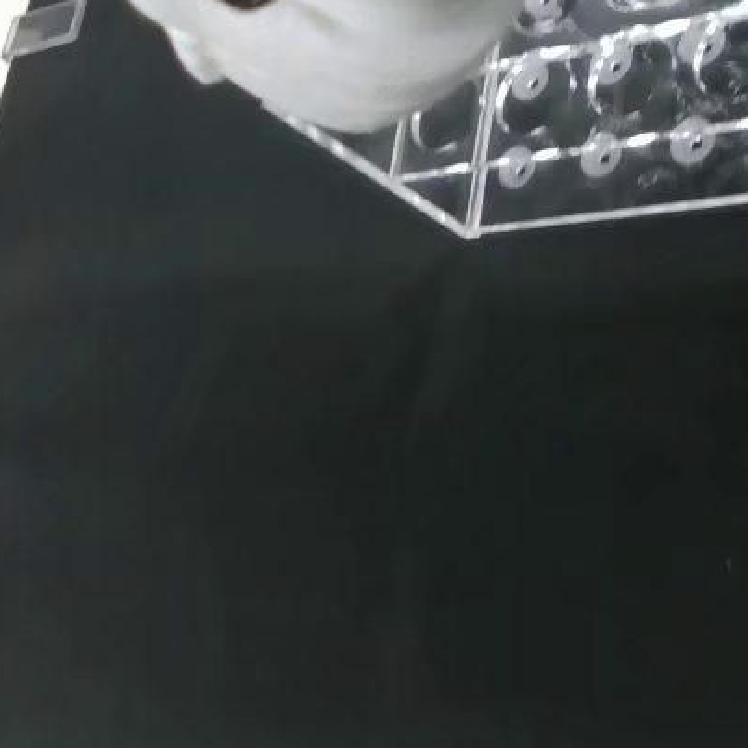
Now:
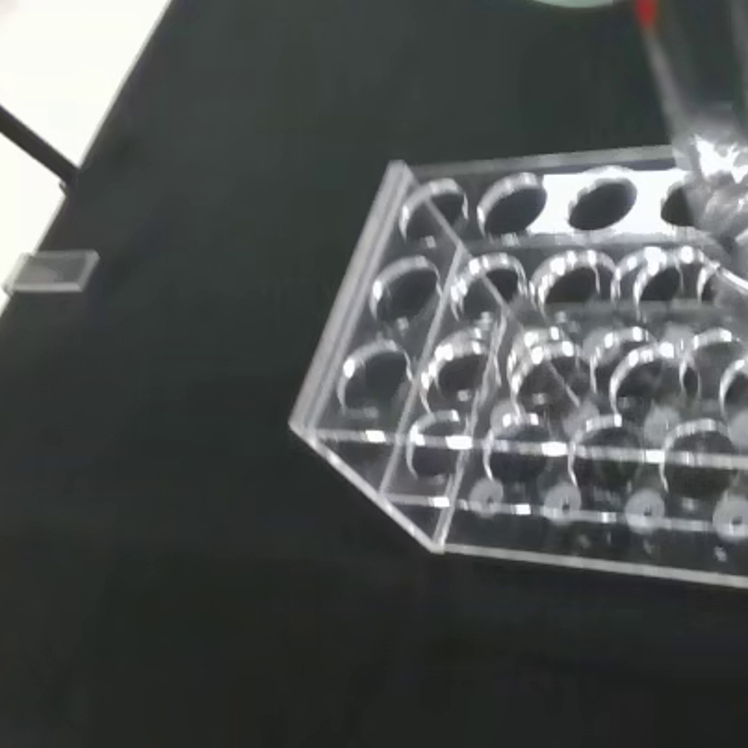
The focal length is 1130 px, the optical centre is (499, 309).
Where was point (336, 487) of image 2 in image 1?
[360, 189]
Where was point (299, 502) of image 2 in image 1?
[325, 212]
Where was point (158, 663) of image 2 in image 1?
[212, 395]
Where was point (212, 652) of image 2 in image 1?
[262, 376]
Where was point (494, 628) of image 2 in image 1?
[543, 300]
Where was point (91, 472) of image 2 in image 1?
[116, 223]
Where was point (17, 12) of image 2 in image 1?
out of view
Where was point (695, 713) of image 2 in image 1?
out of view
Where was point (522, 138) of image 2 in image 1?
out of view
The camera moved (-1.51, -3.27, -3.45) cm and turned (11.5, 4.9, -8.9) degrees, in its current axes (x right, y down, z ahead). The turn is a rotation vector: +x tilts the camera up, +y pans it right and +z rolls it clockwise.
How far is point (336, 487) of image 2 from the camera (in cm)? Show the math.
Same point in image 1: (360, 189)
Lens distortion: small
Without the rotation = (360, 189) rotated by (-11.5, -4.9, 8.9) degrees = (264, 388)
Parallax in y = 388 - 487 = -99 px
Pixels from centre = 388 - 309 = 79 px
Depth = (focal length · move down - pixels from centre · move ahead) / parallax = (1130 · (-3.27) - 79 · (-3.45)) / (-99) = (-3695.1 - (-272.55)) / (-99) = -3422.55 / (-99) = 34.6 cm
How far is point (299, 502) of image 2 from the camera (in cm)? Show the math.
Same point in image 1: (325, 212)
Lens distortion: small
Without the rotation = (325, 212) rotated by (-11.5, -4.9, 8.9) degrees = (224, 405)
Parallax in y = 405 - 502 = -97 px
Pixels from centre = 405 - 309 = 96 px
Depth = (focal length · move down - pixels from centre · move ahead) / parallax = (1130 · (-3.27) - 96 · (-3.45)) / (-97) = (-3695.1 - (-331.2)) / (-97) = -3363.9 / (-97) = 34.7 cm
